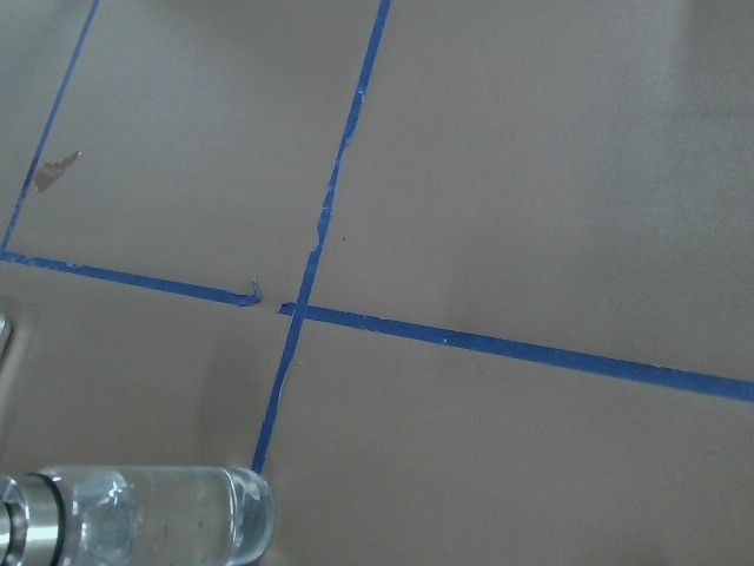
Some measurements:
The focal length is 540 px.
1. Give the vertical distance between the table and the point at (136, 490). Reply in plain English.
It's 4.2in up.
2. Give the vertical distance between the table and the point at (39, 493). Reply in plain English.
Its height is 6.0in.
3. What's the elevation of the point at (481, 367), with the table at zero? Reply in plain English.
Its height is 0.0in.
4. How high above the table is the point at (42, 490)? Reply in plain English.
It's 5.9in up.
